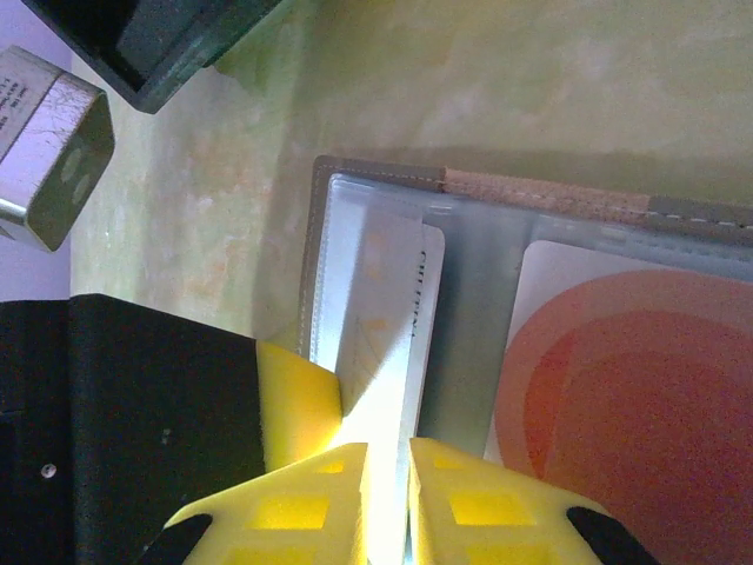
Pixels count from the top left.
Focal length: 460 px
<question>From the camera's view, which side of the pale white credit card located at (377, 318) should you push, right or left, to slide it away from the large red-orange disc located at (635, 400)?</question>
<answer>Right.</answer>
<question>Taking error as where the robot ended minus where it should be, in image x increasing rightward: if it should be at the pale white credit card located at (377, 318) but ended at the large red-orange disc located at (635, 400), is the error negative or positive?</question>
<answer>Positive.</answer>
<question>If a torch held at the camera lights two identical objects, which ends up lit more weakly, the pale white credit card located at (377, 318) or the large red-orange disc located at (635, 400)?</question>
<answer>The pale white credit card.</answer>
<question>Suppose someone stood far beyond both objects, looking straight back toward the camera. Which would be nearer to them, the pale white credit card located at (377, 318) or the large red-orange disc located at (635, 400)?</question>
<answer>The pale white credit card.</answer>
